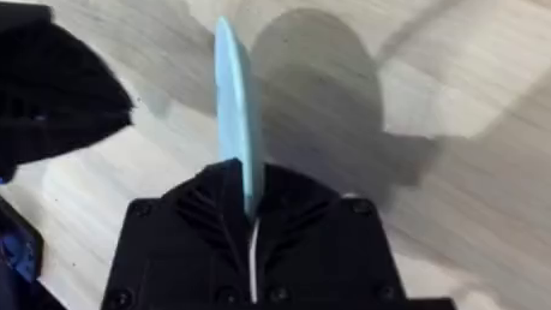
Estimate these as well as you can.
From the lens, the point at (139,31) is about 12.2 in away.
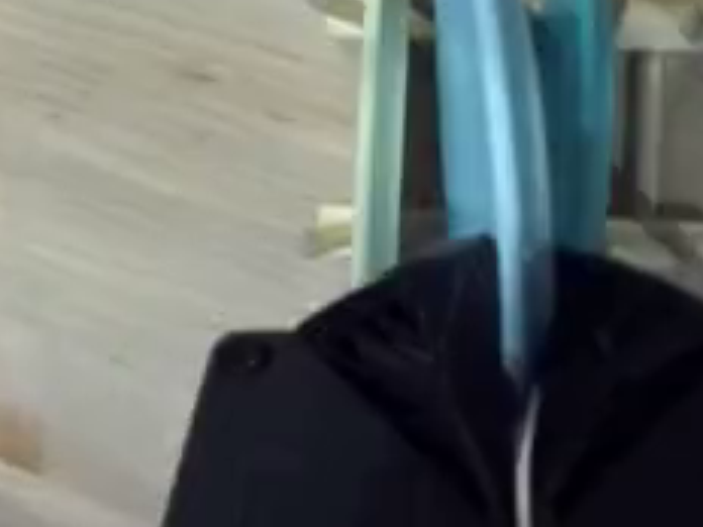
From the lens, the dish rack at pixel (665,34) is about 12.7 in away.
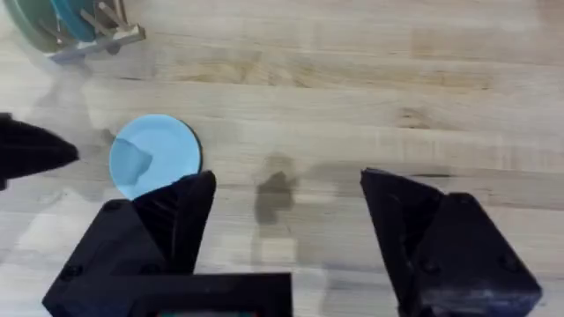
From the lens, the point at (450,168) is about 15.7 in away.
